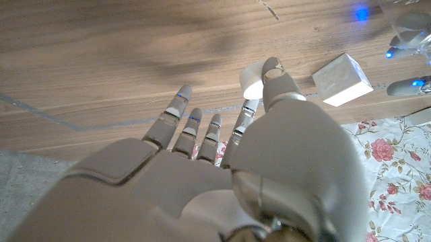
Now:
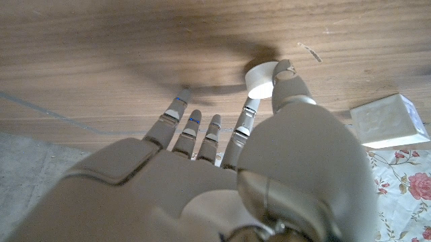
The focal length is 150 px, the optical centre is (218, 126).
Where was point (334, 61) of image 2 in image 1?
[289, 18]
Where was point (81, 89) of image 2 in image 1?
[54, 65]
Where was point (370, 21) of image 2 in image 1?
out of view
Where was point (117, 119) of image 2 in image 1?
[95, 107]
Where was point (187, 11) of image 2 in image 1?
out of view
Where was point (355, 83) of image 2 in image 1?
[310, 43]
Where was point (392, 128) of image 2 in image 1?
[344, 81]
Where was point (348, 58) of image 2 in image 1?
[299, 15]
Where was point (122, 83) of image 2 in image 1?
[99, 54]
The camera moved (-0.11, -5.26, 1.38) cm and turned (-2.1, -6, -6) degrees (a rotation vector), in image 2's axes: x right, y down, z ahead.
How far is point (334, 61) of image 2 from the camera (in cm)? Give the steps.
Same point in image 1: (289, 18)
Lens distortion: small, but non-square pixels can throw off triangulation
Depth ~ 14.3 cm
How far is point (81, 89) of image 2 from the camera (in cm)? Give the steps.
Same point in image 1: (54, 65)
Lens distortion: small, but non-square pixels can throw off triangulation
Depth ~ 18.5 cm
